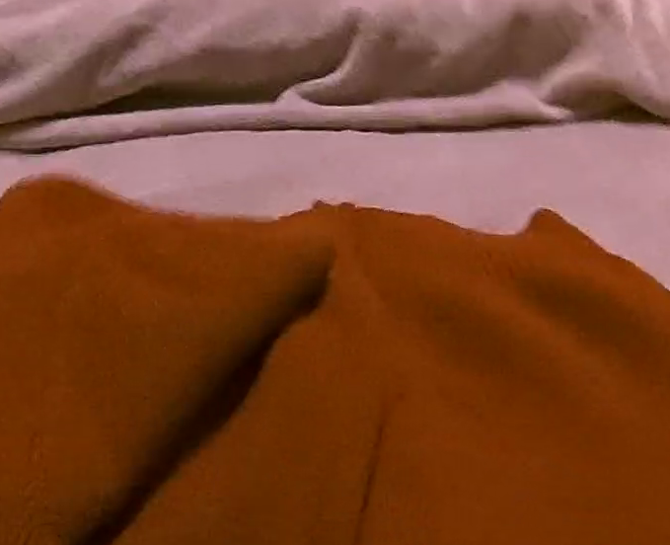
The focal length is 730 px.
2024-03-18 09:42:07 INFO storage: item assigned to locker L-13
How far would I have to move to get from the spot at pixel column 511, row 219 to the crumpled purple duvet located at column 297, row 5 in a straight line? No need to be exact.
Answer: ~239 millimeters
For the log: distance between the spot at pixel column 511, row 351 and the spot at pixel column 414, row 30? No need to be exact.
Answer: ~330 millimeters
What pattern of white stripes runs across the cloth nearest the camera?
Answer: That cloth has no white stripes; it is a plain orange-brown.
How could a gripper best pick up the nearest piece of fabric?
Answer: Pinch a raised fold and lift slowly.
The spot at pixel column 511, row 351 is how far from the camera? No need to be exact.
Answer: ~223 millimeters
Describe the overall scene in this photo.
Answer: Two soft fabrics are seen up close. A rusty orange-brown cloth with deep creases fills the lower part, and a pale pinkish-purple cloth lies beyond it, partly flat and partly bunched into folds.
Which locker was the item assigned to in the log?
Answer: The item was assigned to locker L-13.
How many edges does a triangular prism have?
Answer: Nine edges
